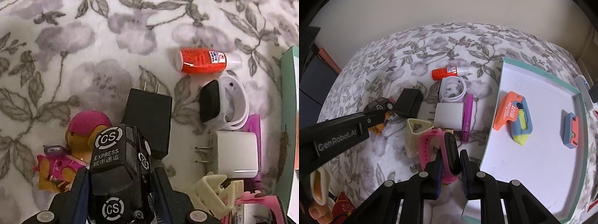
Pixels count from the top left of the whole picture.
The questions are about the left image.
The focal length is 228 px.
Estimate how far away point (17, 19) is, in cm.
24.8
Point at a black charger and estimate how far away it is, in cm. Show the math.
Pixel: (149, 117)
Endpoints: (121, 119), (170, 128)
Size in pixels = sqrt((170 - 121)^2 + (128 - 119)^2) = 50 px
Physical size: about 4.0 cm
Depth = focal length * physical size / size in pixels = 228 * 4.0 / 50 = 18.2 cm
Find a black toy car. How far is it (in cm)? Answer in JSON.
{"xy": [116, 154], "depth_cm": 11.7}
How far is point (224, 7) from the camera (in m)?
0.260
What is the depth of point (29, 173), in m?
0.190
